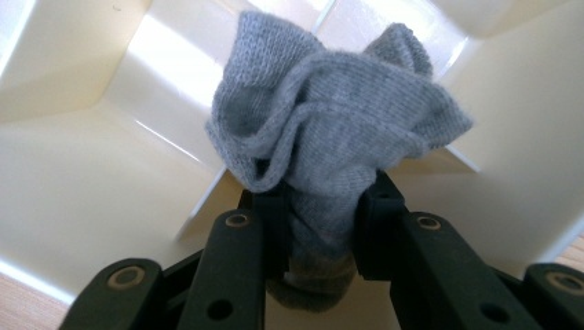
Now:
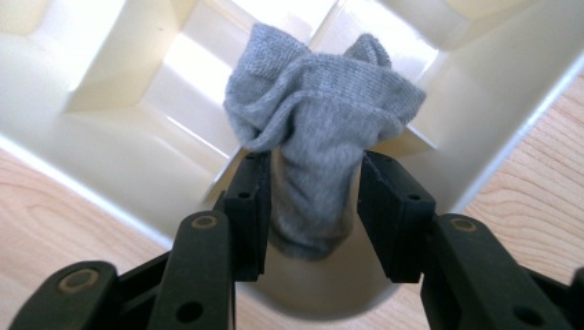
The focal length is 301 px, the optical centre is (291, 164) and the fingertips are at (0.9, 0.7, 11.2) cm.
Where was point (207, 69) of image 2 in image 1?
[184, 60]
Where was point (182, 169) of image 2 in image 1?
[154, 191]
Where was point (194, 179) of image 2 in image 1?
[168, 207]
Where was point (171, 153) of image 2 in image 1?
[140, 170]
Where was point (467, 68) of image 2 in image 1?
[509, 63]
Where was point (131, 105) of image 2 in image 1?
[87, 107]
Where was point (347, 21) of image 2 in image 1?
[358, 0]
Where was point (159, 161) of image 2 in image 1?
[121, 186]
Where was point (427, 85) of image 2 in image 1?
[454, 83]
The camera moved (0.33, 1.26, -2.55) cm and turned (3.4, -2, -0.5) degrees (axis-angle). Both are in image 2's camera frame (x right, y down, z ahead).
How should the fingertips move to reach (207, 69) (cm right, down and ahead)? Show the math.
Same point in image 1: (184, 60)
Lens distortion: small
With the camera's turn undone = (184, 60) rotated by (-3.4, 2, 0.5) degrees = (198, 80)
Disparity in y = 80 - 69 = 11 px
Pixels from centre = 80 - 164 = -84 px
Depth = (focal length × move down - pixels from centre × move ahead) / disparity = (301 × 1.26 - (-84) × (-2.55)) / 11 = (379.26 - 214.2) / 11 = 165.06 / 11 = 15.0 cm
Right of the camera = (x - centre x) × depth / focal length = (207 - 291) × 15.0 / 301 = -4.2 cm
Down from the camera = (y - centre y) × depth / focal length = (69 - 164) × 15.0 / 301 = -4.7 cm
Offset = (right, down, depth) - fingertips = (-4.2, -4.7, 15.0) - (0.9, 0.7, 11.2) = (-5.1, -5.4, 3.8) cm
If I closed now, would that point be between the fingertips? no
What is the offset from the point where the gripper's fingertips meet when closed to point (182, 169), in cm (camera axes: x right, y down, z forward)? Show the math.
Same point in image 1: (154, 191)
Lens distortion: small
With the camera's turn undone = (154, 191) rotated by (-3.4, 2, 0.5) degrees = (165, 207)
Disparity in y = 207 - 169 = 38 px
Pixels from centre = 207 - 164 = 43 px
Depth = (focal length × move down - pixels from centre × move ahead) / disparity = (301 × 1.26 - 43 × (-2.55)) / 38 = (379.26 - (-109.65)) / 38 = 488.91 / 38 = 12.9 cm
Right of the camera = (x - centre x) × depth / focal length = (182 - 291) × 12.9 / 301 = -4.7 cm
Down from the camera = (y - centre y) × depth / focal length = (169 - 164) × 12.9 / 301 = 0.2 cm
Offset = (right, down, depth) - fingertips = (-4.7, 0.2, 12.9) - (0.9, 0.7, 11.2) = (-5.6, -0.5, 1.7) cm
If I closed now, would that point be between the fingertips? no
